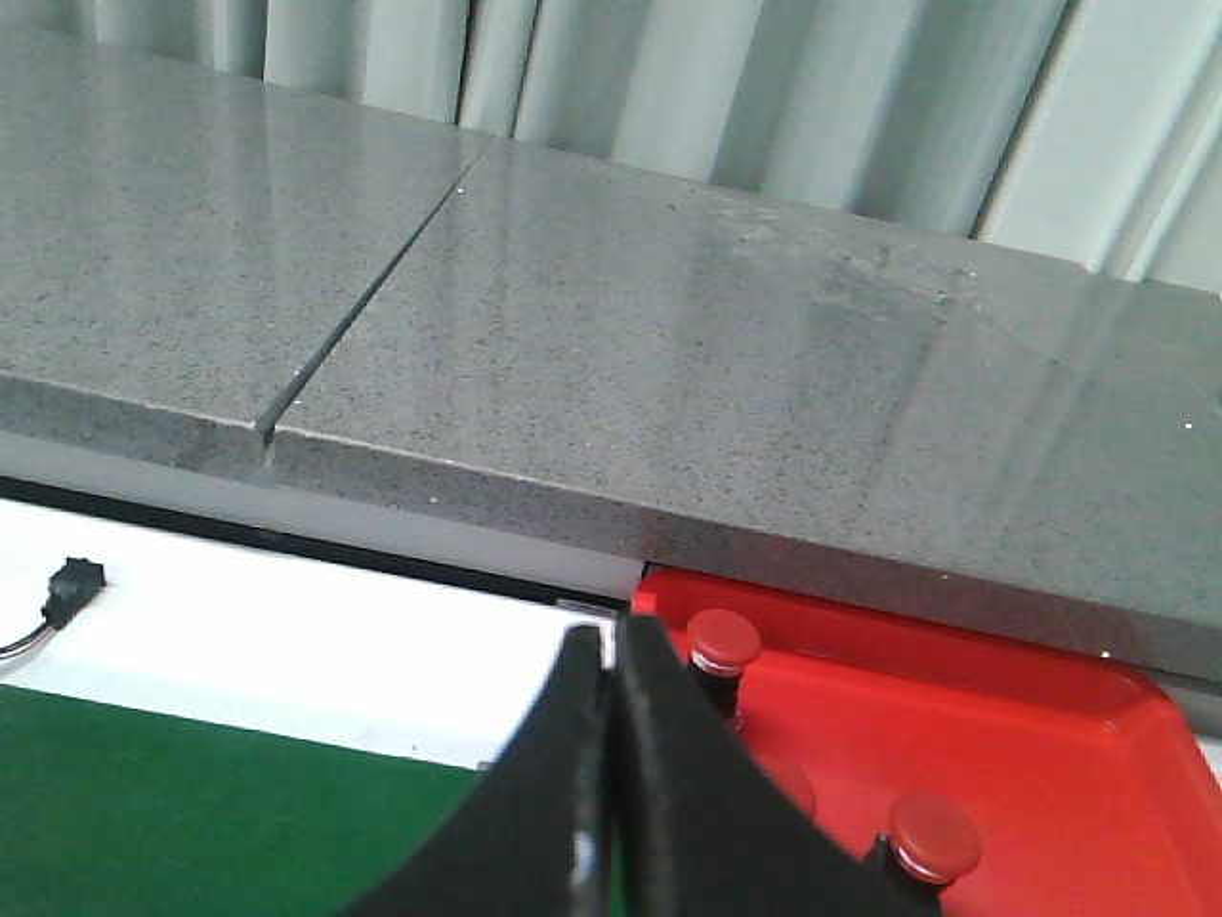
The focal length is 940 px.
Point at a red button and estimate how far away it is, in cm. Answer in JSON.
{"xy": [936, 839], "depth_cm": 39.2}
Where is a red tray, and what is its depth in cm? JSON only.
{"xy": [1079, 774], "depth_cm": 54.3}
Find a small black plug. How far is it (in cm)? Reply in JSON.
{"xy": [79, 581], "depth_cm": 50.8}
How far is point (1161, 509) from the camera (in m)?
0.642
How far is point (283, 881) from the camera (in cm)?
33.5
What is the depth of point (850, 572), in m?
0.535
